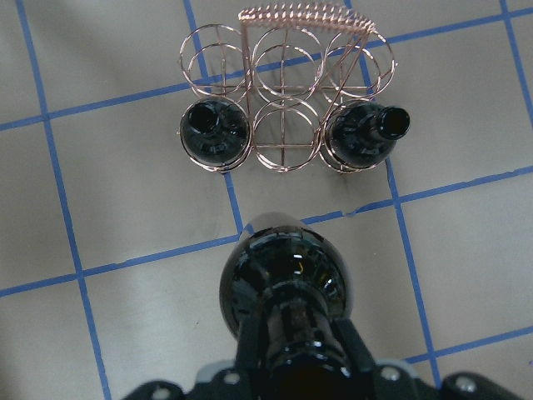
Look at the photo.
What is the distance between the camera and the bottle at (213,127)? -> 12.6 inches
Is the bottle at (213,127) small enough across to fit a 1 inch opening? -> no
